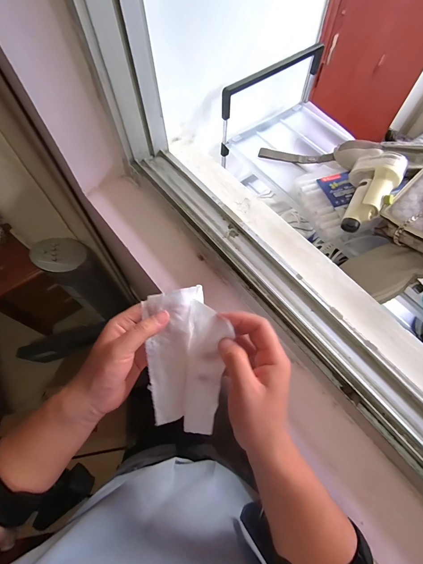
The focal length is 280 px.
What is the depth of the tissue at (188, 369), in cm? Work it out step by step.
Edge pixels: (186, 287), (200, 434)
Actual size ≈ 16.0 cm
Size in the image = √((200 - 186)² + (434 - 287)²) = 148 px
Distance = focal length · actual size / size in the image = 280 · 16.0 / 148 = 30.3 cm
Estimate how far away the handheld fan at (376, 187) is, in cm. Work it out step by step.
Edge pixels: (394, 152), (343, 229)
Actual size ≈ 17.9 cm
Size in the image = √((394 - 343)² + (229 - 152)²) = 92 px
Distance = focal length · actual size / size in the image = 280 · 17.9 / 92 = 54.5 cm
